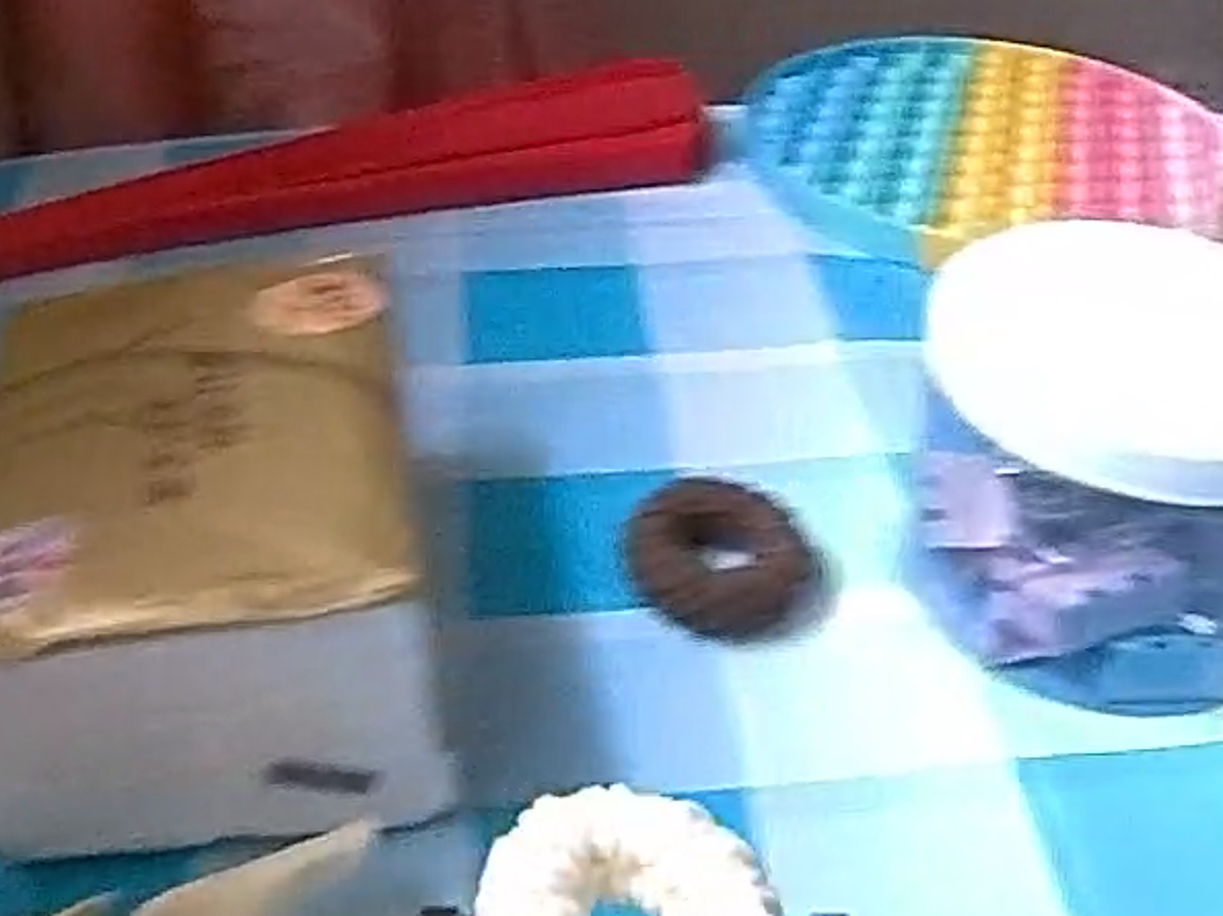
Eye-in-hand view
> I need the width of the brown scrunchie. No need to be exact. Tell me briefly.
The brown scrunchie has a width of 5 centimetres.
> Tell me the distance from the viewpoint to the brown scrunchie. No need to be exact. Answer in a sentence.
The photo places the brown scrunchie at a depth of 36 centimetres.
